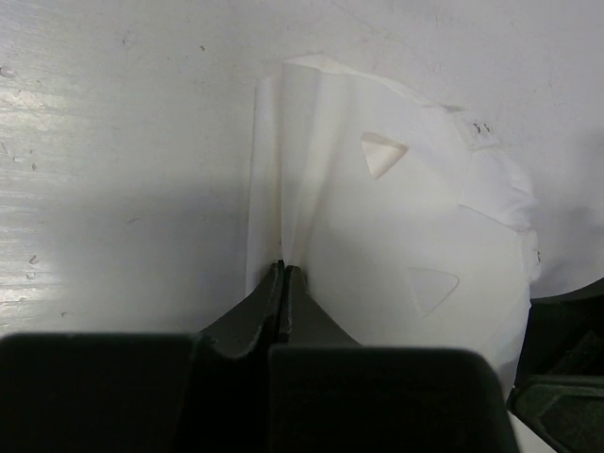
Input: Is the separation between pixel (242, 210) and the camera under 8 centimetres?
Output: No.
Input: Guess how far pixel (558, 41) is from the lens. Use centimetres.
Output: Depth: 23.0 centimetres.
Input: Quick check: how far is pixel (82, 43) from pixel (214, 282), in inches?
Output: About 3.5 inches, straight-line.
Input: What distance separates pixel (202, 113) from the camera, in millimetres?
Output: The camera is 130 millimetres from pixel (202, 113).
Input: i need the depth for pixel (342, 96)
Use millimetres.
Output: Close to 157 millimetres.
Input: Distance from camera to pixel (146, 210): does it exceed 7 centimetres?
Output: Yes.
